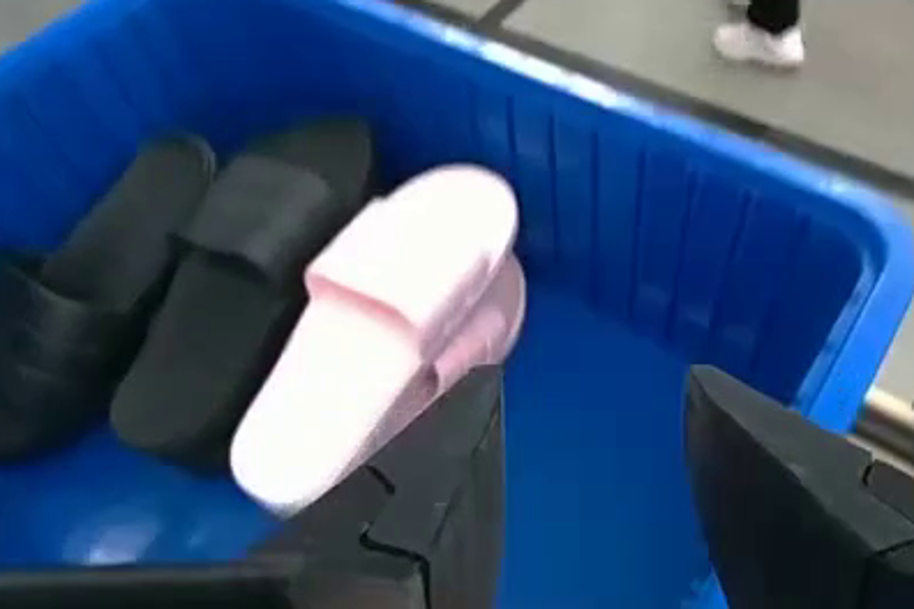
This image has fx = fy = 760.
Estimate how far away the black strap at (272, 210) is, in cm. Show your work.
Physical size ≈ 7.6 cm
Edges: (240, 259), (302, 167)
Apparent size = √((302 - 240)² + (259 - 167)²) = 111 px
Depth = focal length × physical size / apparent size = 760 × 7.6 / 111 = 52.0 cm
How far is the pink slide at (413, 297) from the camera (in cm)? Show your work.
Physical size ≈ 21.9 cm
Edges: (239, 430), (515, 221)
Apparent size = √((515 - 239)² + (430 - 221)²) = 346 px
Depth = focal length × physical size / apparent size = 760 × 21.9 / 346 = 48.1 cm
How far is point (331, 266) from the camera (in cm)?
47.3
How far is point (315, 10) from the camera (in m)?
0.535
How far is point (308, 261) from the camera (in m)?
0.498
